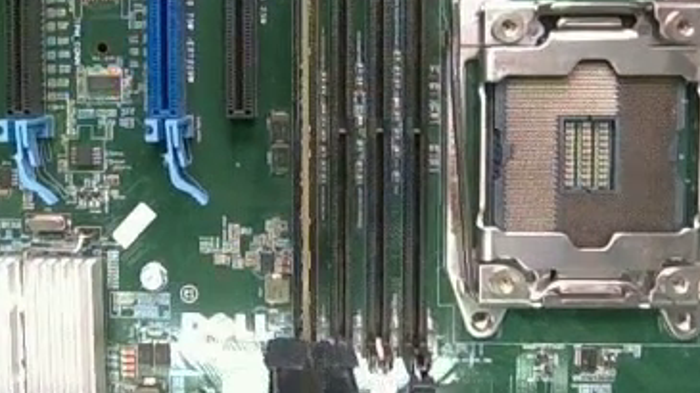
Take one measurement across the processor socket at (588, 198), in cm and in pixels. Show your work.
True size ≈ 8.3 cm
Edge pixels: (588, 2), (588, 305)
Apparent size = 305 - 2 = 303 px
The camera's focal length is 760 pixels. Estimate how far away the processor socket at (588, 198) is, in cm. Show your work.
Distance = focal length · true size / apparent size = 760 · 8.3 / 303 = 20.8 cm
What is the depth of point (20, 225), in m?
0.220
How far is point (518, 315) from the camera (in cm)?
21.2
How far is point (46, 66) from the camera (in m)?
0.218
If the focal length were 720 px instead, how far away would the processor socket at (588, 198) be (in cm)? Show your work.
Distance = focal length · true size / apparent size = 720 · 8.3 / 303 = 19.7 cm
